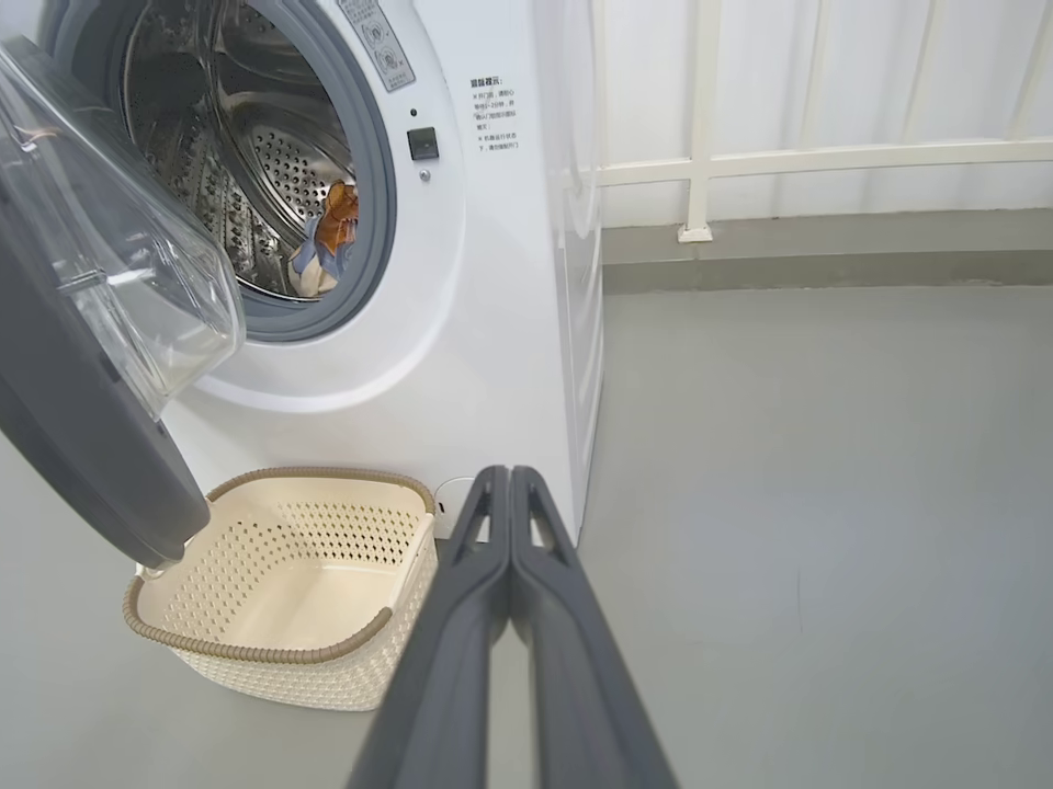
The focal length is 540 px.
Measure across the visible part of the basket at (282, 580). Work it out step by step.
True size ~ 22.4 cm
Edges: (235, 690), (330, 470)
Size in pixels = sqrt((330 - 235)**2 + (690 - 470)**2) = 240 px
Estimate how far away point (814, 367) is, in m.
0.87
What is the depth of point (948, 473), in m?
0.64
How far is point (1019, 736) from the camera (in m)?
0.41
